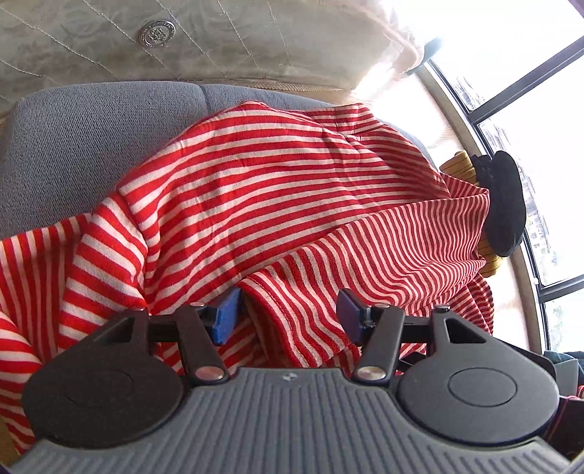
Input: Is the camera more than 0.06 m away from pixel <79, 208>?
Output: Yes
Input: Is the camera more than 0.1 m away from pixel <361, 170>?
Output: Yes
Input: Is the camera more than 0.3 m away from pixel <167, 138>?
Output: No
